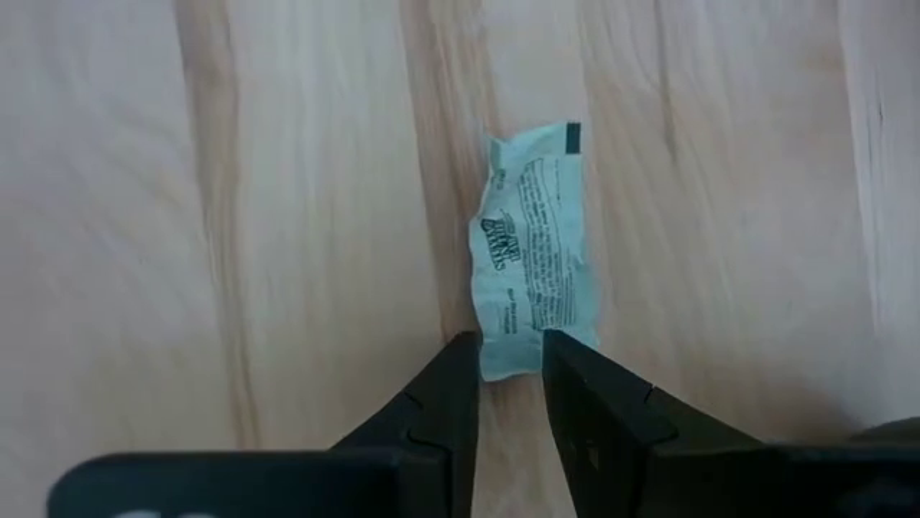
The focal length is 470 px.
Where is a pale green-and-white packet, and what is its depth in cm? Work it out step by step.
Position in the image: (532, 272)
Edges: (519, 134), (540, 367)
Apparent size = √((540 − 519)² + (367 − 134)²) = 234 px
Real size ≈ 5.5 cm
Distance from the camera = focal length × real size / apparent size = 470 × 5.5 / 234 = 11.0 cm
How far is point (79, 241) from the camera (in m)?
0.090
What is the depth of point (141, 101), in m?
0.093
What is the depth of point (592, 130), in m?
0.121
